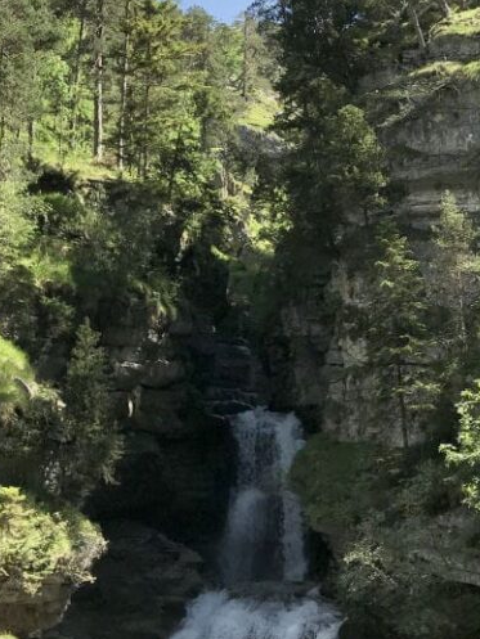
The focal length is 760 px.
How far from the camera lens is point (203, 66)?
58877mm

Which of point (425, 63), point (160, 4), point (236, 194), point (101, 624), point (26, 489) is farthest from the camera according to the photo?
point (236, 194)

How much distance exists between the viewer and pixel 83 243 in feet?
112

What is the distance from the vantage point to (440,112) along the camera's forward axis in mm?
32457

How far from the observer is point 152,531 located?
115 ft

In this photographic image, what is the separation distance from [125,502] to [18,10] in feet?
83.2

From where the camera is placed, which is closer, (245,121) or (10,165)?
(10,165)

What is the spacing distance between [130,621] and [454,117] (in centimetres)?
2437

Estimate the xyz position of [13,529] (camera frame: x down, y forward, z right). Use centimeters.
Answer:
(617, 2296, -668)

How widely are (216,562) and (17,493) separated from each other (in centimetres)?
1475

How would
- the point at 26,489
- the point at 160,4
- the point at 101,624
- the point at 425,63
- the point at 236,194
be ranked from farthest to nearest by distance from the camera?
1. the point at 236,194
2. the point at 160,4
3. the point at 425,63
4. the point at 101,624
5. the point at 26,489

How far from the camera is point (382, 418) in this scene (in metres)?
29.8

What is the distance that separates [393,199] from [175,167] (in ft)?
41.8

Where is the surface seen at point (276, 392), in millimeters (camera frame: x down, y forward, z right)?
(3861, 40751, 1937)

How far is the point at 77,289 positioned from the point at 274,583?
14614 mm

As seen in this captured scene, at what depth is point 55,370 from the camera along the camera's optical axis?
101ft

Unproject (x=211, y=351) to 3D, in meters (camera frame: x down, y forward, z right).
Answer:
(1.74, 42.35, -1.55)

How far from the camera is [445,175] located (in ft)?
105

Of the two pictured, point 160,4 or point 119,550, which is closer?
point 119,550

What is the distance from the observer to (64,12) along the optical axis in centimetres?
4711

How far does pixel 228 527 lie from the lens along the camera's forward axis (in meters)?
36.3

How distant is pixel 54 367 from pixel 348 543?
520 inches

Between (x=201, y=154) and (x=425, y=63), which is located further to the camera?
(x=201, y=154)
